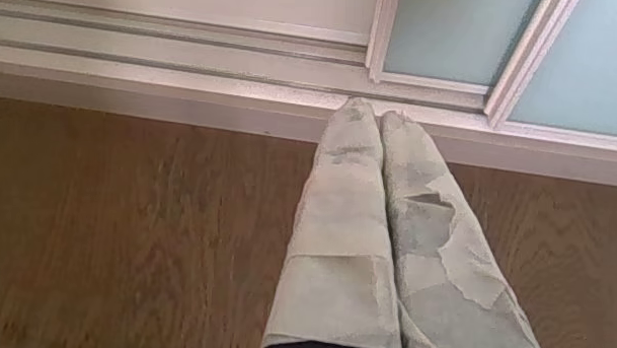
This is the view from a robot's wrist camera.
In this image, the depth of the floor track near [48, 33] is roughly 0.728 m.
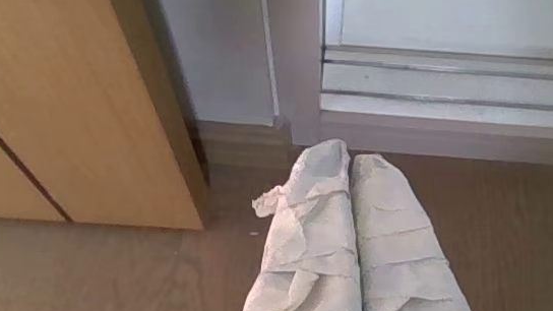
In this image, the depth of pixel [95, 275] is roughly 0.695 m.
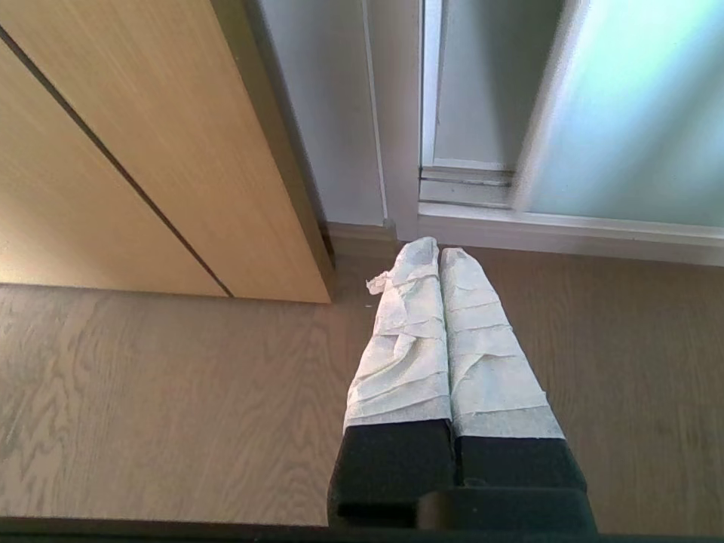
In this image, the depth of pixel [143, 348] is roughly 0.708 m.
